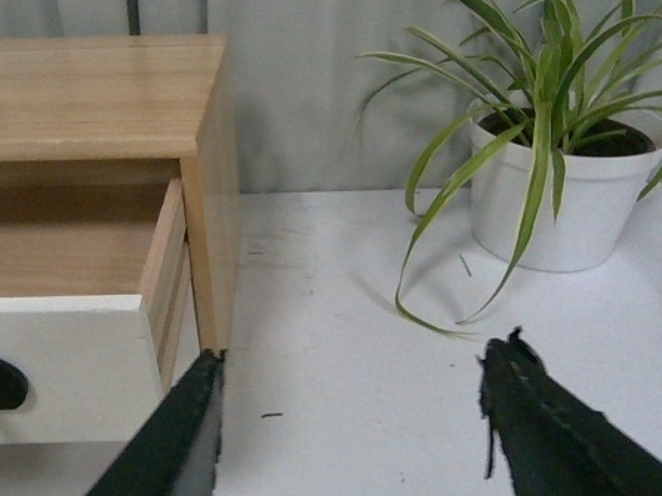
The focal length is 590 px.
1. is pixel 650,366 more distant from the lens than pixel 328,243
nope
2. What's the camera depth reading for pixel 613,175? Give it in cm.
Somewhere near 52.7 centimetres.
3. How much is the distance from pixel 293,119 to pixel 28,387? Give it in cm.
Roughly 49.0 centimetres in a straight line.
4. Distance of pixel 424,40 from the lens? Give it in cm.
That's 61.8 centimetres.
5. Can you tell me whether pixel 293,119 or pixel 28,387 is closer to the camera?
Pixel 28,387, by the look of it.
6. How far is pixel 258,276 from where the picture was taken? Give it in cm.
Around 59.0 centimetres.
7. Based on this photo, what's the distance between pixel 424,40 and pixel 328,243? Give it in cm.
Around 23.6 centimetres.
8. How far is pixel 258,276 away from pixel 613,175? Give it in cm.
Straight line: 33.5 centimetres.
